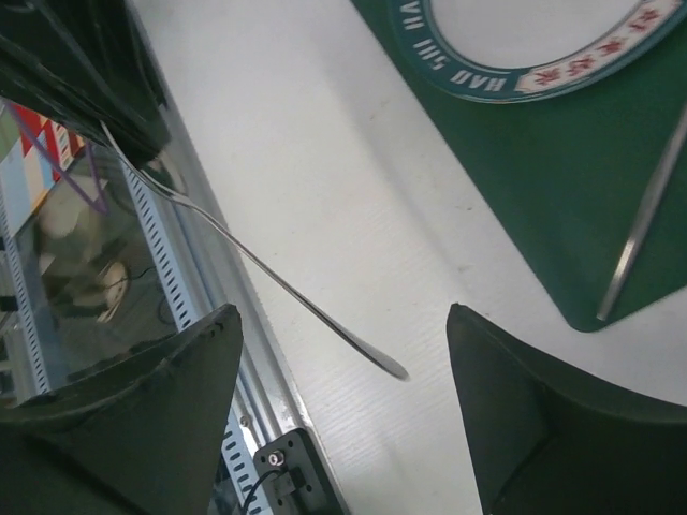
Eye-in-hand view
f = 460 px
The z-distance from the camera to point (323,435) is 40.0 centimeters.
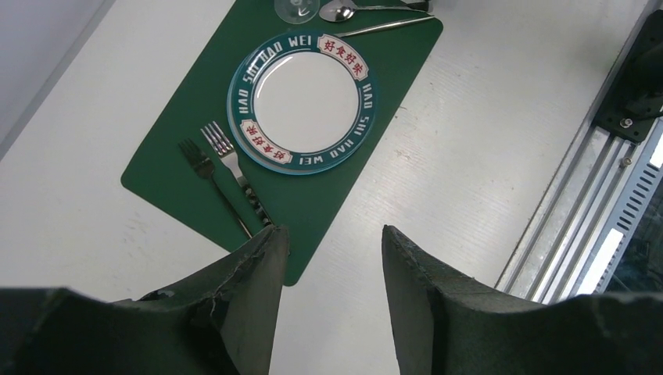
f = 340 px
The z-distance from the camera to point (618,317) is 3.2 centimeters.
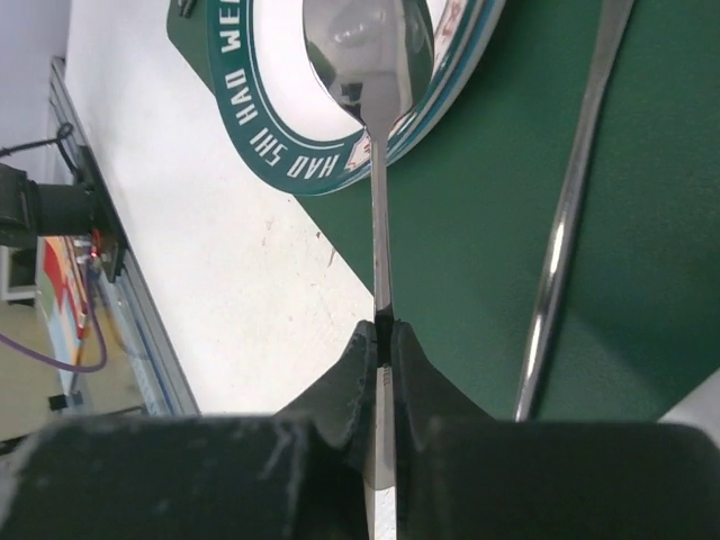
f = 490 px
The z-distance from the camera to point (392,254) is 23.5 centimeters.
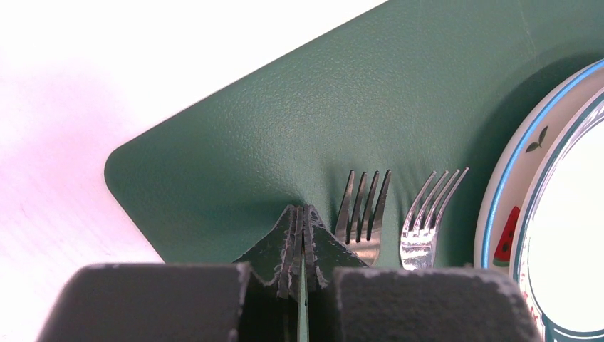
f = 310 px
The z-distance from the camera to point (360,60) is 15.0 centimeters.
